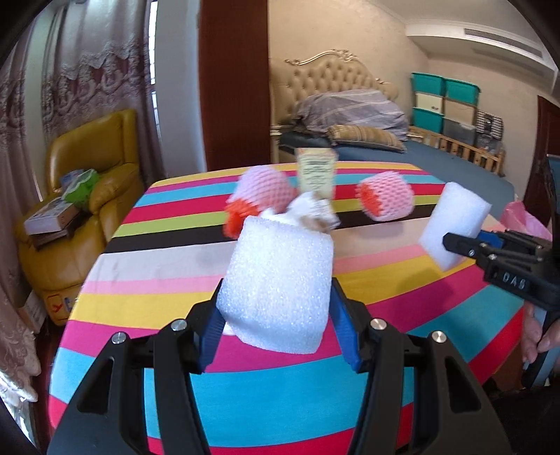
Pixel <413, 77> vs pixel <323, 409>, which is nearer the lens? Tell me briefly.
Answer: Pixel <323, 409> is the nearer one.
Looking at this photo, is pixel <222, 397> farther from the camera than pixel <174, 298>?
Answer: nope
camera to pixel <389, 141> distance pls
Tell me briefly.
Answer: Estimated at 127.2 cm.
Please report the distance between the lens and pixel <338, 380>. Tell me briefly.
Answer: Roughly 13.0 cm from the viewpoint.
In this photo, does pixel <347, 193> lie less than 23 cm from the point the shot was taken from?
Answer: nope
